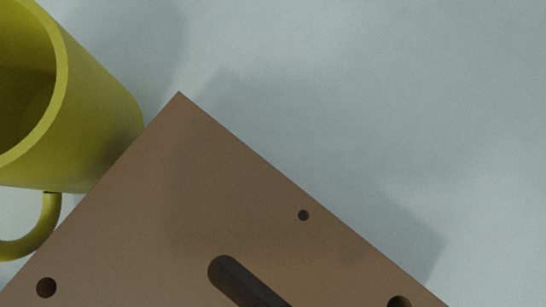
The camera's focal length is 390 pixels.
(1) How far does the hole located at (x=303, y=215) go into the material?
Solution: ~1.0 cm
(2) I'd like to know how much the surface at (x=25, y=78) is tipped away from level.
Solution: ~90°
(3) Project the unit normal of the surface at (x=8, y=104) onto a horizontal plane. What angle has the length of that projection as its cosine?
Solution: ~0°
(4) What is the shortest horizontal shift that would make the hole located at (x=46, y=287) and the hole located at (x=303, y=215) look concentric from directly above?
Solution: ~12.6 cm
